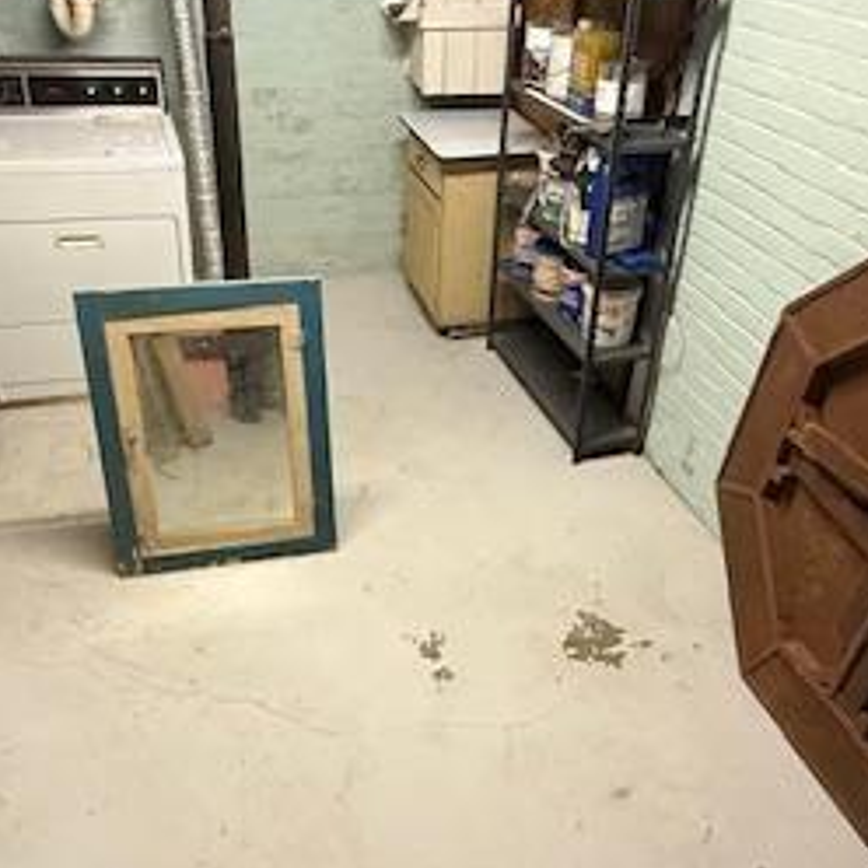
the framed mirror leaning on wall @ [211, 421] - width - 0.55 metres
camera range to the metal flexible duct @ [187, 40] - 3.20 metres
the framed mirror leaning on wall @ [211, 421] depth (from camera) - 2.60 metres
